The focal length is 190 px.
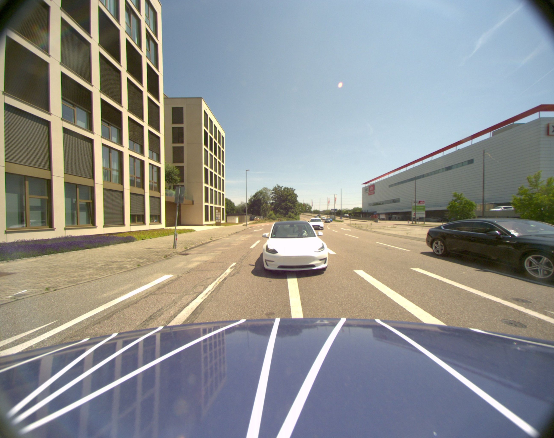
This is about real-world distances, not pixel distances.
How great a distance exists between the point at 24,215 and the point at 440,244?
21842 millimetres

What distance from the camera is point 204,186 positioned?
35512 millimetres

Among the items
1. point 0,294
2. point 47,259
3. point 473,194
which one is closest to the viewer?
point 0,294

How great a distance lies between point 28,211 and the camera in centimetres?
1092

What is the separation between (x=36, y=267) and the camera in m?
6.98

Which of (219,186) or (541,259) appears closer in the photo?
(541,259)

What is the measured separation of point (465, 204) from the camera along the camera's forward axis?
118ft

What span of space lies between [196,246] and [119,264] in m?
4.43

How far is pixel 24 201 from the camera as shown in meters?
12.1

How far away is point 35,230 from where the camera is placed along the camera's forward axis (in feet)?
36.9

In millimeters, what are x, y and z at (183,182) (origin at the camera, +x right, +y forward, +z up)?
(-17092, 35261, 7048)

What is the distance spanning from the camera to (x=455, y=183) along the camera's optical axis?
2981 inches

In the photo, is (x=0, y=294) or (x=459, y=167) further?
(x=459, y=167)

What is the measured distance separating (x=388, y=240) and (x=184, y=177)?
33954 mm

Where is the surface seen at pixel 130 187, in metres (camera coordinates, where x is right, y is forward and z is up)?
(-13.93, 18.31, 3.13)

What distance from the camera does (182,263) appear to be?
8.15m

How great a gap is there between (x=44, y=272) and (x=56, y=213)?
27.9 ft

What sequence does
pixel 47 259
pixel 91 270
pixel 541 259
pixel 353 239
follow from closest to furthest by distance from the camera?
pixel 541 259 < pixel 91 270 < pixel 47 259 < pixel 353 239

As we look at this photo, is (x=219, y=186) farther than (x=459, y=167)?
No

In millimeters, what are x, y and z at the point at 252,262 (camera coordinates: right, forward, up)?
(-973, 7506, -1607)

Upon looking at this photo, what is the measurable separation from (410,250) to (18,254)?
1631cm

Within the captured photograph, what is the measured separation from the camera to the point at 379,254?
834 cm

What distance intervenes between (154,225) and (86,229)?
748cm
